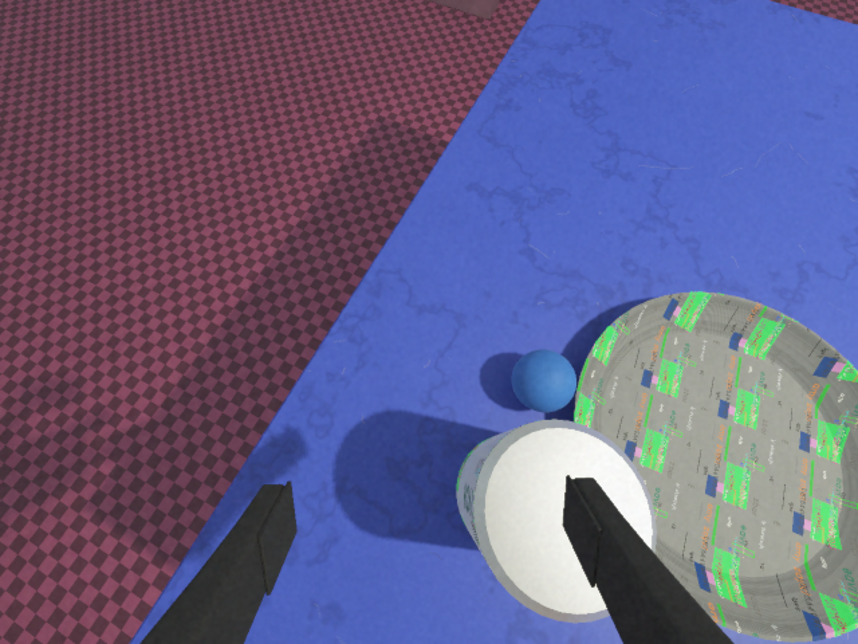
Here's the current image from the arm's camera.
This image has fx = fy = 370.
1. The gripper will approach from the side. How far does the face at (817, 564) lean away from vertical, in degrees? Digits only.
58
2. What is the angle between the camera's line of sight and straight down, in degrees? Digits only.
21
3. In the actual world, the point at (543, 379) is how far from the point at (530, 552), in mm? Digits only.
112
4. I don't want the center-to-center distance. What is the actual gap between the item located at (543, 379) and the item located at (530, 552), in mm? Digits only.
17
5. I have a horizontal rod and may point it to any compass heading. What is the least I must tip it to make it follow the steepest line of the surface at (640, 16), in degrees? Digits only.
0
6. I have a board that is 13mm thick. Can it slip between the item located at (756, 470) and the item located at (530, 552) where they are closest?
No.
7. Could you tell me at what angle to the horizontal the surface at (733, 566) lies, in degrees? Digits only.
0
